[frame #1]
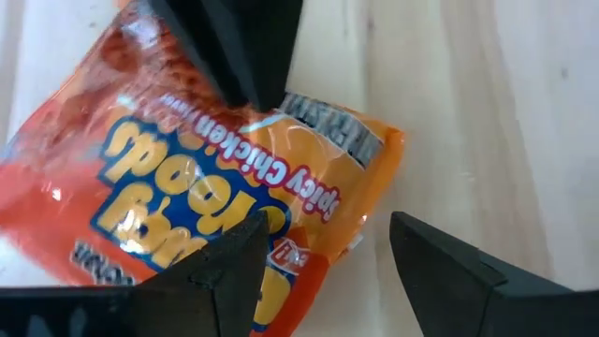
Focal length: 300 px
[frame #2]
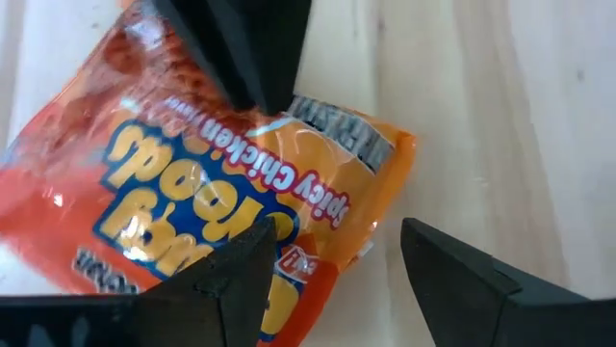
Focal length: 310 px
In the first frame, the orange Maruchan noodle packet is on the left.
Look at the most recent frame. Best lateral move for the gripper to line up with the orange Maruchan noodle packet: left.
